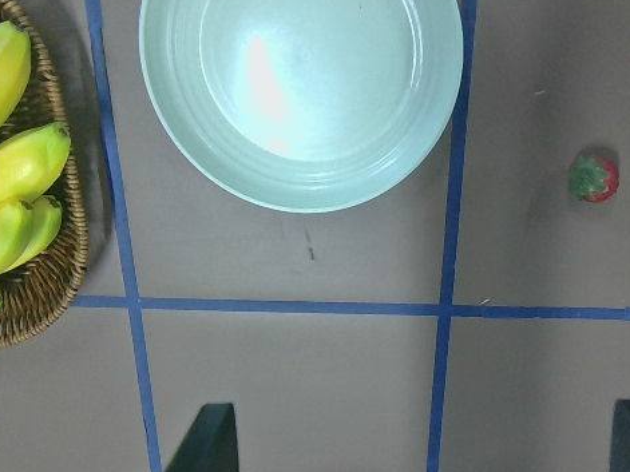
Would the gripper still be short of the strawberry at 595,177 after advancing 4 in in the direction it points? True or false?
Answer: True.
Do the fingers need to come up or go down in the wrist cam's view to aim at the strawberry at 595,177?
Answer: Up.
teleop check: sideways distance from claw to the strawberry at 595,177 in inches?
Answer: 4.9 in right.
